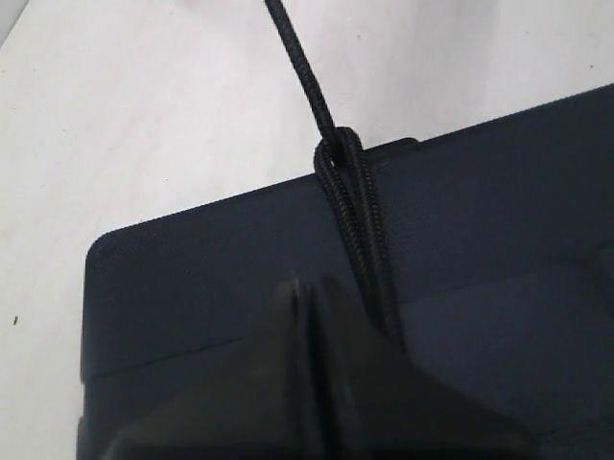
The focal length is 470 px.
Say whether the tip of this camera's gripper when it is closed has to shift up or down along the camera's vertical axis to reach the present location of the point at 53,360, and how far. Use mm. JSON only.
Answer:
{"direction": "down", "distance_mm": 50}

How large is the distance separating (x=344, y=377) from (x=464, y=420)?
0.064ft

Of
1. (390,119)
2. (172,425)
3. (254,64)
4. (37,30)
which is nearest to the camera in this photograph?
(172,425)

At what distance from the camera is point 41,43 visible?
0.40m

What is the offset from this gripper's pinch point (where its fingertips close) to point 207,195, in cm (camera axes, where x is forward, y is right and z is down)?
(15.7, -5.9, -3.9)

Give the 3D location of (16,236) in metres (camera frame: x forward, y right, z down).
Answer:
(0.304, -0.184, 0.018)

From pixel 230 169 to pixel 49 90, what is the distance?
184mm

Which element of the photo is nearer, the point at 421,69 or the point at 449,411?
the point at 449,411

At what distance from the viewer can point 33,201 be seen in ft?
1.03

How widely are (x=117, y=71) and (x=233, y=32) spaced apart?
0.09m

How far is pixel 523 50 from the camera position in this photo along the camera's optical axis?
260mm

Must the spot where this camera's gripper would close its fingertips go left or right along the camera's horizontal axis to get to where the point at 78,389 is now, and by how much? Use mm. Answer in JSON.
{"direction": "left", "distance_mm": 118}

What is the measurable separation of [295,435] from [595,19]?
0.28 metres

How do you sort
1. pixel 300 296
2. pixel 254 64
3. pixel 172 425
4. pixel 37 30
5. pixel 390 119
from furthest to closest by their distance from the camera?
pixel 37 30 > pixel 254 64 > pixel 390 119 > pixel 300 296 > pixel 172 425

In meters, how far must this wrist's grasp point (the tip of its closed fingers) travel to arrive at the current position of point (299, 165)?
0.16

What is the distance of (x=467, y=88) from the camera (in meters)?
0.26

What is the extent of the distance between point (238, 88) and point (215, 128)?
3.3 centimetres

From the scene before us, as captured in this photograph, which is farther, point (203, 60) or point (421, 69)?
point (203, 60)

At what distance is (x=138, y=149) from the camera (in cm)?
31.0

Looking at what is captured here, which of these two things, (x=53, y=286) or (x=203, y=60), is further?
(x=203, y=60)

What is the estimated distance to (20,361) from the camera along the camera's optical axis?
0.26 m

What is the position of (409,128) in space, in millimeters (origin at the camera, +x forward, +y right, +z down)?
(259, 57, -44)

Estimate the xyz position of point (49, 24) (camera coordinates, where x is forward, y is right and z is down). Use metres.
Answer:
(0.404, -0.216, -0.156)

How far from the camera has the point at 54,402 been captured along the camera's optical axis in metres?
0.24

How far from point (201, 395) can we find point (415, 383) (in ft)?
0.10

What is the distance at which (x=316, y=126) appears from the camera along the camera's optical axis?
27.7 cm

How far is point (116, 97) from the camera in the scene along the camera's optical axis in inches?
13.32
